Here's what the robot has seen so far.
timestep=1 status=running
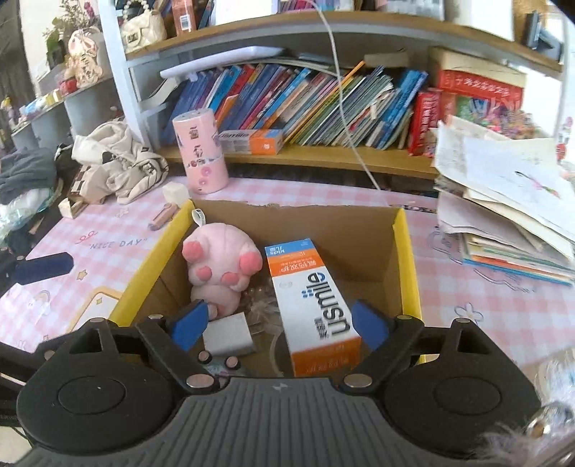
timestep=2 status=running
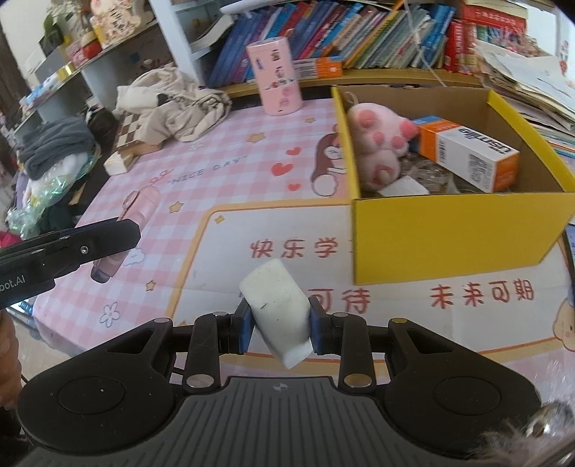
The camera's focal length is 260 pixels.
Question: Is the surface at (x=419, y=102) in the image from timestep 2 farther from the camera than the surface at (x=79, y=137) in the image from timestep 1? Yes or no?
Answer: no

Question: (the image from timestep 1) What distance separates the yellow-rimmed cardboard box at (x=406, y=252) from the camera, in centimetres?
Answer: roughly 21.5 cm

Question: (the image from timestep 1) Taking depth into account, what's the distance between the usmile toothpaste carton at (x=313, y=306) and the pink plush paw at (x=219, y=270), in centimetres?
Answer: roughly 11.0 cm

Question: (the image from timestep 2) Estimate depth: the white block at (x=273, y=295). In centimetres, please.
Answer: roughly 12.5 cm

